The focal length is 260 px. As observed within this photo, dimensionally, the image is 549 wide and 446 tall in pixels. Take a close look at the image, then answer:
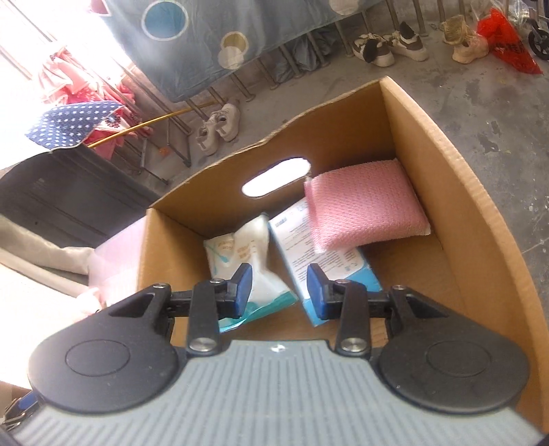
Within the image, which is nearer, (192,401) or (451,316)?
(192,401)

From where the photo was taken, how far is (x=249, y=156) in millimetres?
242

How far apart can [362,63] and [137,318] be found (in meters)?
1.28

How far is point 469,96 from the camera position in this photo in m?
0.72

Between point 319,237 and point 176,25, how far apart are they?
1165mm

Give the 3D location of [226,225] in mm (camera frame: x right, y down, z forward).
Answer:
(-65, 20, 315)

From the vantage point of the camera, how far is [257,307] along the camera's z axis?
9.33 inches

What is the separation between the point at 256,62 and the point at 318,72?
0.33 meters

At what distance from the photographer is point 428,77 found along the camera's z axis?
2.754ft

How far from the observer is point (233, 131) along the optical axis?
1.20m

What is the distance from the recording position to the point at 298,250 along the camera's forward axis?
0.866 feet

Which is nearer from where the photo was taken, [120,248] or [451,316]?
[451,316]

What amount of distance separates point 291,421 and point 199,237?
300 mm

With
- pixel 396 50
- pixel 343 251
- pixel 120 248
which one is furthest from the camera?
pixel 396 50

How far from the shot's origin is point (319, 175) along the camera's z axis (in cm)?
26.2

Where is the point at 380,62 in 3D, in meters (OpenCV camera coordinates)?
(0.451, -0.655, 0.943)

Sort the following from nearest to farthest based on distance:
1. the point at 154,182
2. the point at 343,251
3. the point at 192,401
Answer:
the point at 192,401
the point at 343,251
the point at 154,182

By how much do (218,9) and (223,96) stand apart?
21.43 inches

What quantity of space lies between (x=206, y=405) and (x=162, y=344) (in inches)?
0.88

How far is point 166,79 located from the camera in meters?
1.08

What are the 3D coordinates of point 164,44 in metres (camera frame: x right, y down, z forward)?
(-0.537, -0.769, 0.923)

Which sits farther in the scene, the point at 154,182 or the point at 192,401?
the point at 154,182

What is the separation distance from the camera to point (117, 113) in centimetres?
121.6
